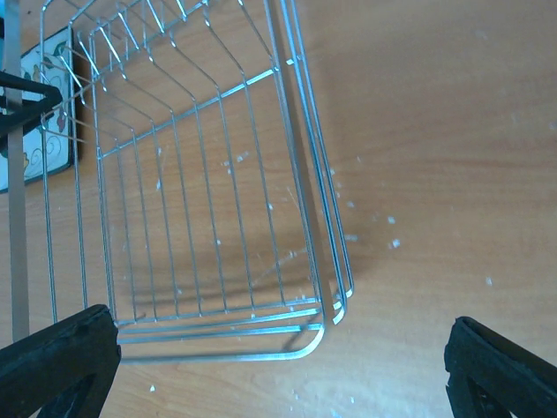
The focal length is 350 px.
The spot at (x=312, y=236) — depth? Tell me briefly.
The distance from the camera to the spot at (x=312, y=236) is 29.2cm.

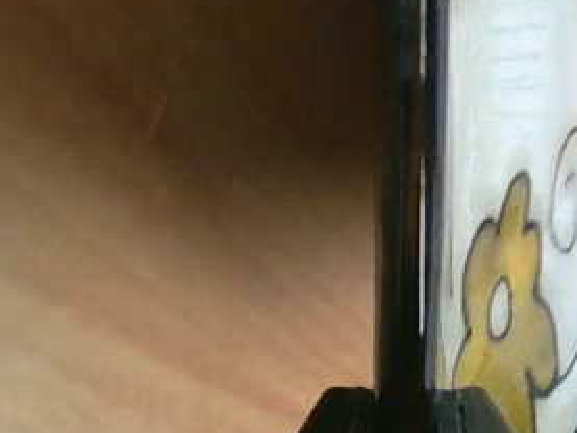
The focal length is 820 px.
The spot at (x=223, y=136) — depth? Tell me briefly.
The distance from the camera to the spot at (x=223, y=136) is 14.4cm.

